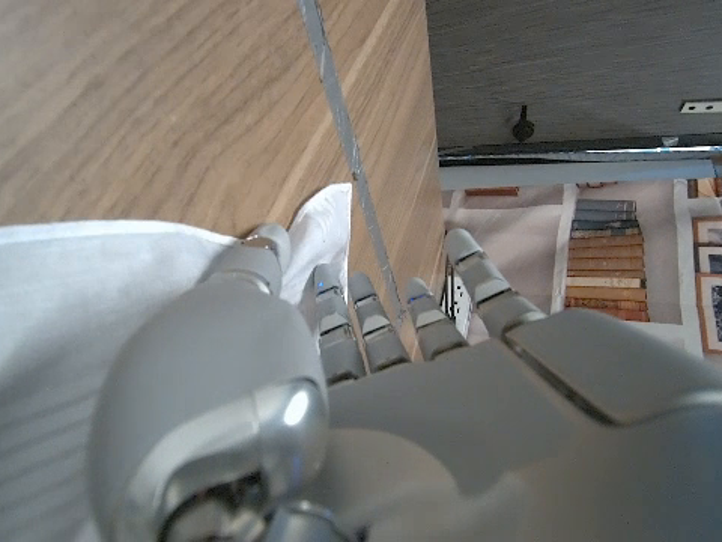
<question>I'm trying to figure out if pixel column 588, row 95 or pixel column 357, row 63 is closer to the camera. Which?</question>
<answer>Pixel column 357, row 63.</answer>
<question>What distance separates pixel column 179, row 103 from the camera in m?</question>
<answer>0.113 m.</answer>
<question>What's nearer the camera in this picture, pixel column 414, row 21 or pixel column 48, row 301?</question>
<answer>Pixel column 48, row 301.</answer>
<question>Which object lies further away from the lens, pixel column 41, row 196 or pixel column 289, row 155?</question>
<answer>Pixel column 289, row 155.</answer>
<question>How much is the distance from pixel column 179, row 103 to pixel column 289, row 155 in m?</question>
<answer>0.065 m.</answer>
<question>How distant is pixel column 41, row 196 from pixel column 414, row 21 in m?</question>
<answer>0.337 m.</answer>
